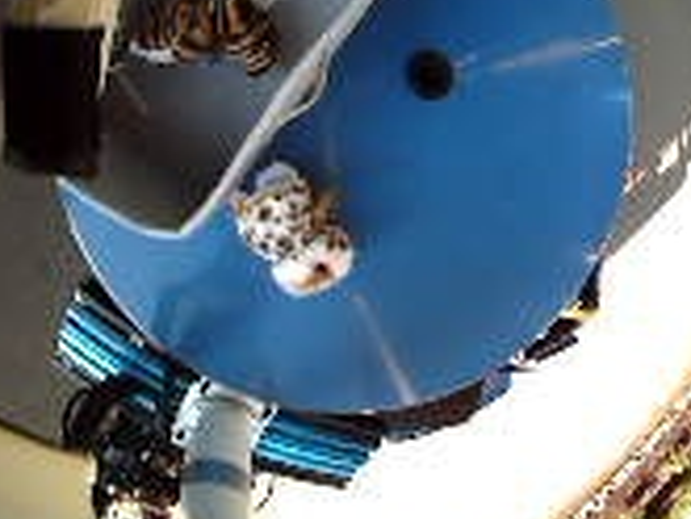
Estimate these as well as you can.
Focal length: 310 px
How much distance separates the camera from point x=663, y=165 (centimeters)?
150.3 cm, roughly.
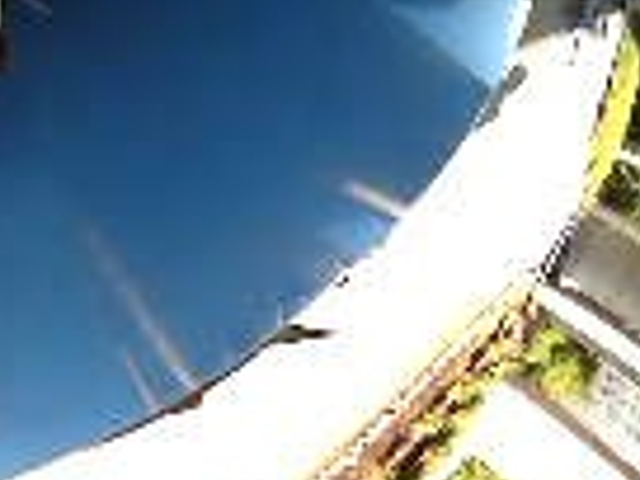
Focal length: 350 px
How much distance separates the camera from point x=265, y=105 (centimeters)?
14.4 cm, roughly.
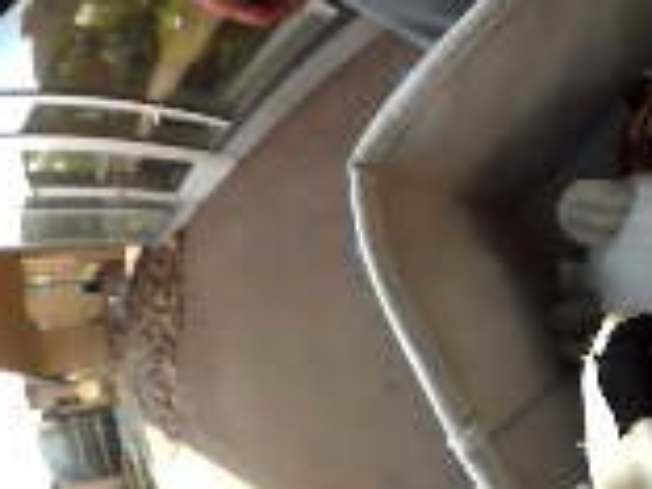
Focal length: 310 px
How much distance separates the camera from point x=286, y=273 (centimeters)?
193.7 cm, roughly.
